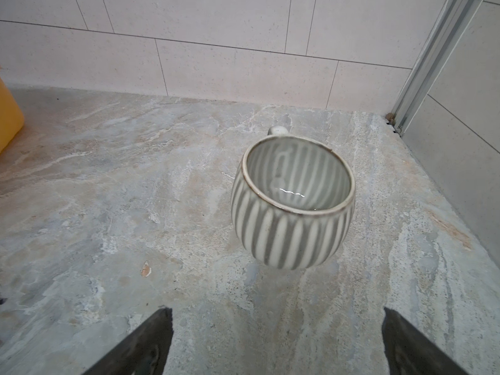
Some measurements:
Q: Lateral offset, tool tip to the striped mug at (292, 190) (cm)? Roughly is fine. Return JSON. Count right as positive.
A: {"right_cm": 2}
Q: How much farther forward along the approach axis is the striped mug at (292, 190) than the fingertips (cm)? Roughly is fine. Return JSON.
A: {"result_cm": 13}
